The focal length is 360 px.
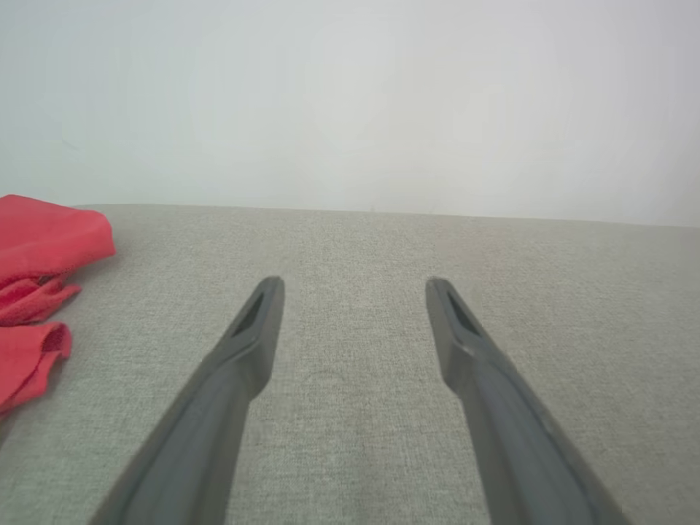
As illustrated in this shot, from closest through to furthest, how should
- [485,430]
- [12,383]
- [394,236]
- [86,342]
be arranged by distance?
[485,430], [12,383], [86,342], [394,236]

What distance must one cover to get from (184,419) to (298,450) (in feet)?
0.398

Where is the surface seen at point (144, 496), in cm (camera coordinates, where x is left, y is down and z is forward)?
(3.0, 3.5, 5.2)

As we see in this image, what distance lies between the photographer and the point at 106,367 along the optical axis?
0.196m

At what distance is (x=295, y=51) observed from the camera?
46.8 centimetres

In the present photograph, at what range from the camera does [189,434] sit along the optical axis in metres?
0.061

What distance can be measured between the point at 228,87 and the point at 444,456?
0.506 metres

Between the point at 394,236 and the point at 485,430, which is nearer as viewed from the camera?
the point at 485,430

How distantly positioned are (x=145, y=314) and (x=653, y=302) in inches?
15.25

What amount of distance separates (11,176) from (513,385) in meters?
0.728

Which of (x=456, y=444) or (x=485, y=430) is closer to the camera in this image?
(x=485, y=430)

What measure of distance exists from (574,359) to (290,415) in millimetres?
179

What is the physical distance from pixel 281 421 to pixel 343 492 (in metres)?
0.044

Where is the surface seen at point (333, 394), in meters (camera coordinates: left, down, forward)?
(0.009, 0.071, 0.192)

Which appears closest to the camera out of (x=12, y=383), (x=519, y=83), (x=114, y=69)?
(x=12, y=383)

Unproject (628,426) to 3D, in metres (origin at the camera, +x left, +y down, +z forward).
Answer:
(-0.151, 0.089, 0.192)

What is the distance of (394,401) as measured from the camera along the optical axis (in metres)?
0.192

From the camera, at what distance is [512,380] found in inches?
2.97

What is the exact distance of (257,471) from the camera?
160 mm

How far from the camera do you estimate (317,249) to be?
0.315m

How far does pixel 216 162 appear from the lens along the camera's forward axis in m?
0.535

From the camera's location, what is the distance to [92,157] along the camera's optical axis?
1.687 feet

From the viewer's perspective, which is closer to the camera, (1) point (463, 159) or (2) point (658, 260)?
(2) point (658, 260)
